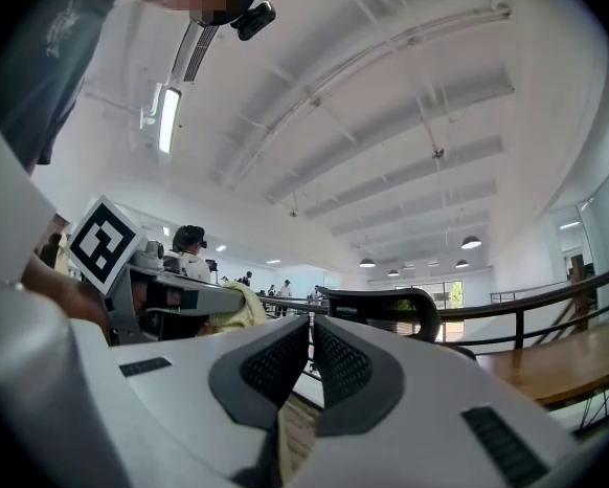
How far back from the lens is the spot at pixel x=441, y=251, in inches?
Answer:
181.8 in
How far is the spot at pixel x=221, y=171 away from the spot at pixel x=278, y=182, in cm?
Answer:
132.3 cm
